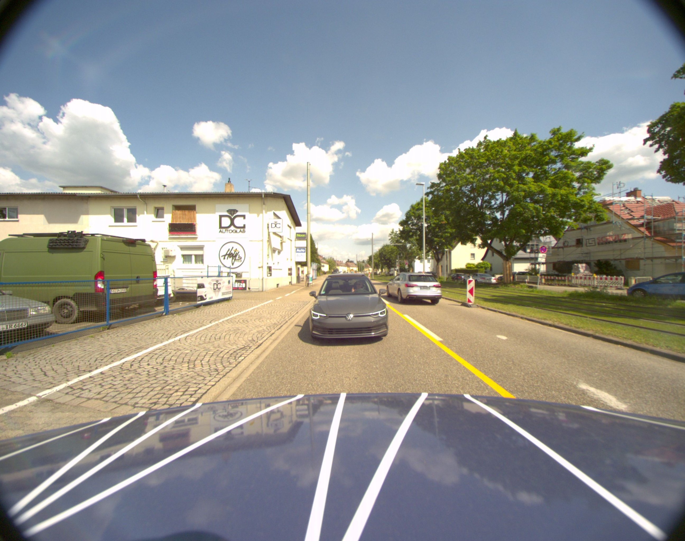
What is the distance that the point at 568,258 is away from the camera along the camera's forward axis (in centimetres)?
3142

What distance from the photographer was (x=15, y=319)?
15.7ft

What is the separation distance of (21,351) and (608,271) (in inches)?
1555

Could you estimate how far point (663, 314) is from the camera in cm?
921

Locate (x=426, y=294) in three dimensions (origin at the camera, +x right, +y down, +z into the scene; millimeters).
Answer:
(3053, 791, 8887)

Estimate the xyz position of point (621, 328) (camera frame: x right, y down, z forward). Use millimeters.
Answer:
(7941, 1576, 6873)

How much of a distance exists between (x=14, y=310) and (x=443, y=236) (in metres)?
37.9

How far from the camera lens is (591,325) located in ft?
24.0

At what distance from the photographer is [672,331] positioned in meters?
6.68

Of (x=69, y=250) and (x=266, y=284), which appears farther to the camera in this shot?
(x=266, y=284)

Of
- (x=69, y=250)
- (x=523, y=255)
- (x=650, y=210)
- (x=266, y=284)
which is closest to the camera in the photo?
(x=69, y=250)

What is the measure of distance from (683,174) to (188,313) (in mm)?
21092

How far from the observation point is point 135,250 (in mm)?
7912

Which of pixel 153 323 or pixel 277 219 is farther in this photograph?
pixel 277 219

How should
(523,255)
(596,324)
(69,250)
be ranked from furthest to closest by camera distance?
(523,255) > (596,324) > (69,250)

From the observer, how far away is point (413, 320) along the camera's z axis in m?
7.86

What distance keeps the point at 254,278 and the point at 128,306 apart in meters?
11.3

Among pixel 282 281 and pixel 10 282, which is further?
pixel 282 281

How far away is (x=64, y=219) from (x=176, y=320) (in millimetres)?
19166

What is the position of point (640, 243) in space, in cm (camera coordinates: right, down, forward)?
(2930, -289, 2378)

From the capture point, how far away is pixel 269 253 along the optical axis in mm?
18334

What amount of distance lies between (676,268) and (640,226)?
487 cm

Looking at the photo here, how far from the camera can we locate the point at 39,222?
707 inches
